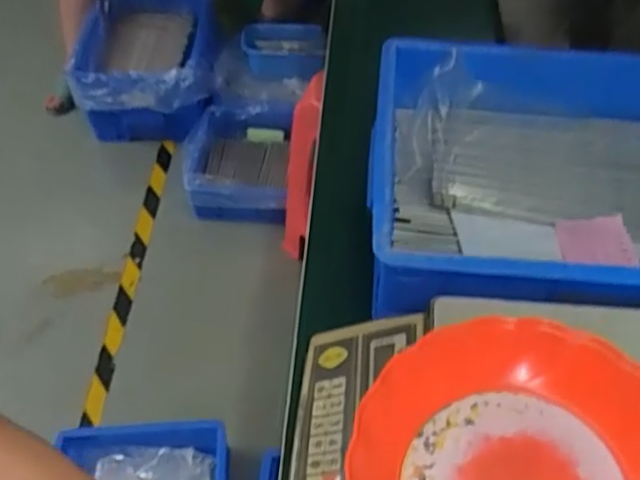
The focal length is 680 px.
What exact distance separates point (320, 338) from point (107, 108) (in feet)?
3.711

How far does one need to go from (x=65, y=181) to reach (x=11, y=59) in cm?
29.0

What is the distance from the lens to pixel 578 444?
1.397ft

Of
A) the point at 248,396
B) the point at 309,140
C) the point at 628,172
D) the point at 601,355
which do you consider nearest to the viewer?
the point at 601,355

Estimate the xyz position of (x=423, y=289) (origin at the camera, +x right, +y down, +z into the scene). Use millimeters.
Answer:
(88, 43, 565)

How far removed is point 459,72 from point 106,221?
4.071ft

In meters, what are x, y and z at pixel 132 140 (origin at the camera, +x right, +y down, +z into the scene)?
(-0.424, -0.221, 1.635)

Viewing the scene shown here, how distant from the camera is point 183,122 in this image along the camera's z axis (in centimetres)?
154.2

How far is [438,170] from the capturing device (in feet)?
2.175

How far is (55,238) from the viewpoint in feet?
5.786

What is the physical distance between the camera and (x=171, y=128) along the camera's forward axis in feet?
5.146

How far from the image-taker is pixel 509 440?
429 millimetres

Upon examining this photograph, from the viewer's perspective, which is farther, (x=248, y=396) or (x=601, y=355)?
(x=248, y=396)

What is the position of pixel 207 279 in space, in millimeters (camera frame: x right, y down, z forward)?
(-259, 96, 1610)

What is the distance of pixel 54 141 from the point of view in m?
1.682

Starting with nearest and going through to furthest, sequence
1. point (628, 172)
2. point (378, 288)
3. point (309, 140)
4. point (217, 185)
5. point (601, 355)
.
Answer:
point (601, 355) < point (378, 288) < point (628, 172) < point (309, 140) < point (217, 185)

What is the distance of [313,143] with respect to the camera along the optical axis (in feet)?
4.109

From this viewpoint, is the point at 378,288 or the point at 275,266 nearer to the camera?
the point at 378,288

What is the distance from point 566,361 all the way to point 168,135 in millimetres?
1301

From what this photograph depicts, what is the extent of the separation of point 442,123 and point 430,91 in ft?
0.147

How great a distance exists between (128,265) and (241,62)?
1.703ft

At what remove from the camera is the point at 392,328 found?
534mm
